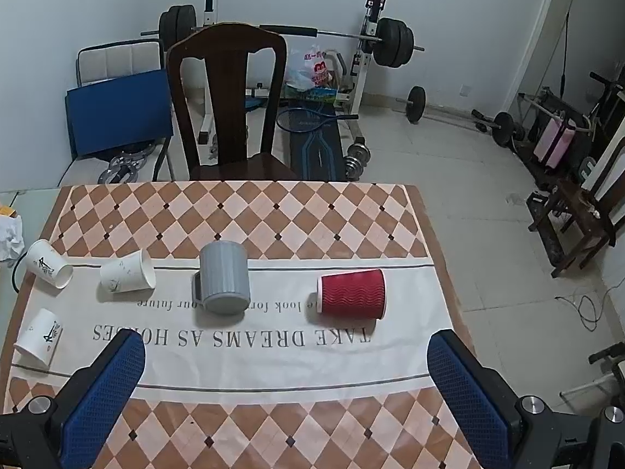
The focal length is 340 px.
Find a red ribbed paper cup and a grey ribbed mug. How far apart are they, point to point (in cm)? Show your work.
Red ribbed paper cup: at (357, 294), depth ≈ 52.9 cm
Grey ribbed mug: at (220, 284), depth ≈ 51.3 cm
Gap across the image ≈ 21.6 cm
Depth gap = 52.9 - 51.3 = 1.6 cm
Distance = √(gap across the image² + depth gap²) = √(21.6² + 1.6²) = 21.7 cm
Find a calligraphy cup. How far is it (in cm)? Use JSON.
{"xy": [37, 341], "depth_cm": 42.6}
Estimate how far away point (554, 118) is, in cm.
185.1
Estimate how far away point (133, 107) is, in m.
1.217
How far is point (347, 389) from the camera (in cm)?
49.5
